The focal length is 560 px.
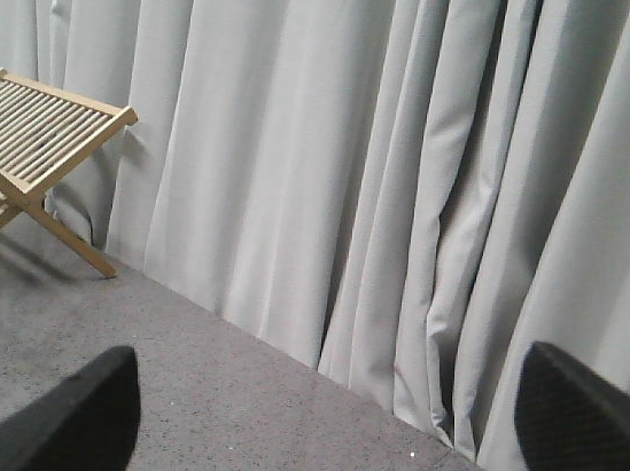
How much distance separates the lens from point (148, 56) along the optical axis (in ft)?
2.932

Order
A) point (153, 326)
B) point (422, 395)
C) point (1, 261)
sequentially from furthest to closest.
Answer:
point (1, 261), point (153, 326), point (422, 395)

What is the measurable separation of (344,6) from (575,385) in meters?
0.651

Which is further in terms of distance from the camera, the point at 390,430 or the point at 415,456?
the point at 390,430

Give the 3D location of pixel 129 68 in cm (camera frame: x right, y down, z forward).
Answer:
(-30.9, -28.0, 95.5)

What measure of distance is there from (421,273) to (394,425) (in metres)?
0.190

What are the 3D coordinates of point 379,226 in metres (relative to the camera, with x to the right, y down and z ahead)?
(0.075, -0.011, 0.649)

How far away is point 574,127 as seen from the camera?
54.2cm

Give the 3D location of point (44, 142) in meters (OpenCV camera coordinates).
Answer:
(-0.412, -0.142, 0.880)

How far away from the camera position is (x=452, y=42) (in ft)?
1.903

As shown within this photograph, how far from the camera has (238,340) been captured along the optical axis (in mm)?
799

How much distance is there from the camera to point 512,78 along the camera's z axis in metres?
0.547

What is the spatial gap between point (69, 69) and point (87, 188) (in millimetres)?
206

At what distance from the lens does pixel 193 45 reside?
0.822m

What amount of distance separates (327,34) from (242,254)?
1.126 feet

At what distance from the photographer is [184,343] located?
2.506 ft

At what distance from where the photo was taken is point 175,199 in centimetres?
88.5

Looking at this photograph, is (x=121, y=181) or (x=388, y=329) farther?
(x=121, y=181)

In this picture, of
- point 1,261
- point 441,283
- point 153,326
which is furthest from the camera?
point 1,261

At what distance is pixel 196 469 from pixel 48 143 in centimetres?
57.1

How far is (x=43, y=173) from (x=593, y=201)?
717 mm

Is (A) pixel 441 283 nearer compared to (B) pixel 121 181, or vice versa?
(A) pixel 441 283

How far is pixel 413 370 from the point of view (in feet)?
2.147
